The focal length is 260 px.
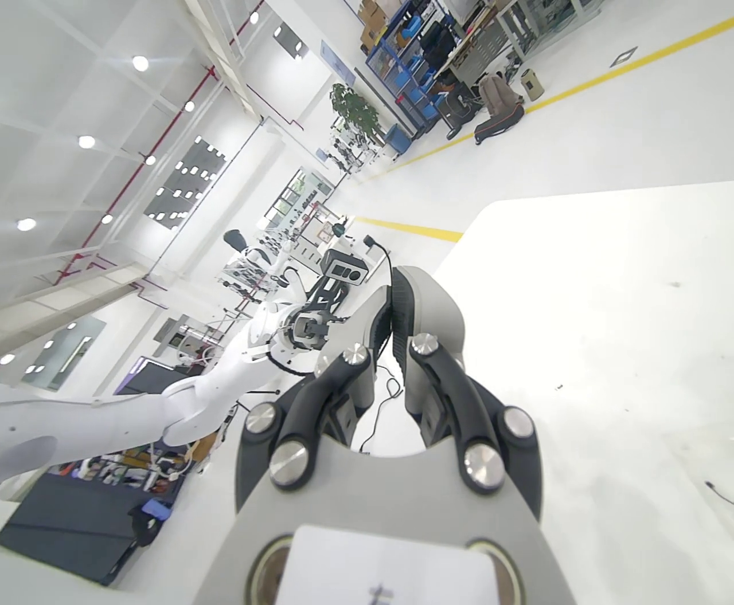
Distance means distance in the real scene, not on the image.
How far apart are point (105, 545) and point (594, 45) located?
296.82 inches

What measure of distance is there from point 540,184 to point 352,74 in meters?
4.279

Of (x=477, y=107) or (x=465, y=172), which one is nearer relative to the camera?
(x=465, y=172)

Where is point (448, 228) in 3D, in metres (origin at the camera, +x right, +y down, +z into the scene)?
(0.538, -0.501, 2.332)

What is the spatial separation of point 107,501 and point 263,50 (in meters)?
8.374

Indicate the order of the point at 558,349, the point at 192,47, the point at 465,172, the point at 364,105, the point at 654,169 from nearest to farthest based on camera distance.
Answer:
the point at 558,349 → the point at 654,169 → the point at 465,172 → the point at 364,105 → the point at 192,47

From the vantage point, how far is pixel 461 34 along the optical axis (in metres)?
3.218

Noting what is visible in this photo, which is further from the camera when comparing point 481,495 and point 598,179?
point 598,179

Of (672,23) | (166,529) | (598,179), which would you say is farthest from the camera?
(166,529)

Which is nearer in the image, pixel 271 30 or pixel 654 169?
pixel 654 169

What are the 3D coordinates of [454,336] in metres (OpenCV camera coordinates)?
(0.023, 0.019, 0.089)

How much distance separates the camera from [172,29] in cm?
488.8

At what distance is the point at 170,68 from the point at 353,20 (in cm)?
422.2

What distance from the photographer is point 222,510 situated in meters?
2.402

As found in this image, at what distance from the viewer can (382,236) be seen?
3.575m

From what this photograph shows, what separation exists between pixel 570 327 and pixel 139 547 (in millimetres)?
6166

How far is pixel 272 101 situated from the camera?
6.161 m

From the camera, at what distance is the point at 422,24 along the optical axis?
11.978 ft

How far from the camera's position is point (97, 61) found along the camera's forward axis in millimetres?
4037

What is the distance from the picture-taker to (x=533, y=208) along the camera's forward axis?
24.91 inches

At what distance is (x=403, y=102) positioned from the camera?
14.385 ft

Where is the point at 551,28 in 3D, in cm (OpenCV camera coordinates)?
(189.6, -297.6, 298.2)

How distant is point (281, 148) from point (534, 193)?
274.02 inches
